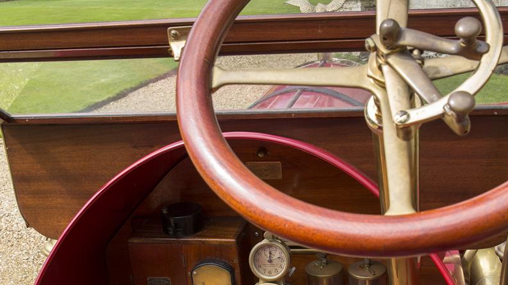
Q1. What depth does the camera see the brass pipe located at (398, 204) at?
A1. 954 mm.

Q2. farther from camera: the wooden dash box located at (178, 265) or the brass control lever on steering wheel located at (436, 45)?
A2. The wooden dash box.

